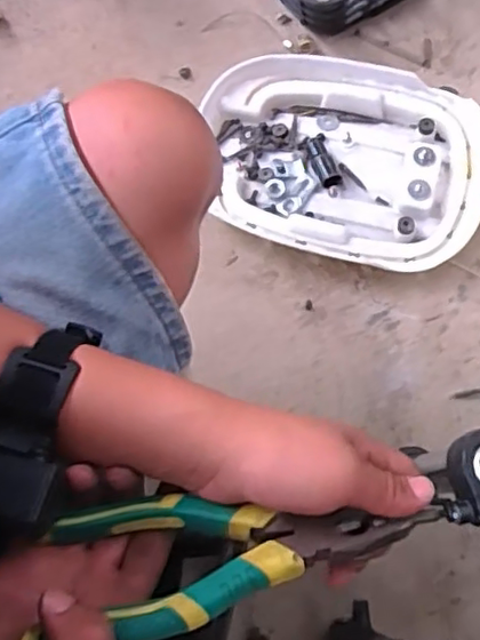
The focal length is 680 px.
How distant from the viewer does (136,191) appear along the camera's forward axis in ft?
1.284

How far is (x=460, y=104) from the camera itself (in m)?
0.854

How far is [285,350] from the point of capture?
0.803 metres

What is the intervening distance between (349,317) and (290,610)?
31.8 cm

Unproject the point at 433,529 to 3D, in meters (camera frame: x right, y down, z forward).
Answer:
(0.204, 0.218, 0.739)

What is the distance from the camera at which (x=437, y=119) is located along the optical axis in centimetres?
86.1

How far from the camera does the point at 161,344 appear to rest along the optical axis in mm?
444

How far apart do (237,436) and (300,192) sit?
545 millimetres

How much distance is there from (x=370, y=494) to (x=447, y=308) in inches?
18.87

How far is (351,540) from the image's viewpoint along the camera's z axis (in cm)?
37.0

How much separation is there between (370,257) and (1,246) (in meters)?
0.497

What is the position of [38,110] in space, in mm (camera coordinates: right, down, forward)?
(-123, -128, 407)

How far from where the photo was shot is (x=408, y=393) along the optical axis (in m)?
0.772

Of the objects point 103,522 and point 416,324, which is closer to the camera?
point 103,522

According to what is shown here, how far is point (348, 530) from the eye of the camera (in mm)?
381

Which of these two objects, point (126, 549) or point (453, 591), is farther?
point (453, 591)

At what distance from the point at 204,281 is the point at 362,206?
0.220 m

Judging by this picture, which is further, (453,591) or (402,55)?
(402,55)

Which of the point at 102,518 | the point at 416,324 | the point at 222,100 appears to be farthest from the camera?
the point at 222,100

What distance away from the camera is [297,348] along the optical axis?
802 mm

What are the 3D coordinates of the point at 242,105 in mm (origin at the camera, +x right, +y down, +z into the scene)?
(4, -287, 885)

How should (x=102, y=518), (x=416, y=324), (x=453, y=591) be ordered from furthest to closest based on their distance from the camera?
(x=416, y=324) > (x=453, y=591) > (x=102, y=518)

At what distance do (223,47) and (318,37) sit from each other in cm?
13.8
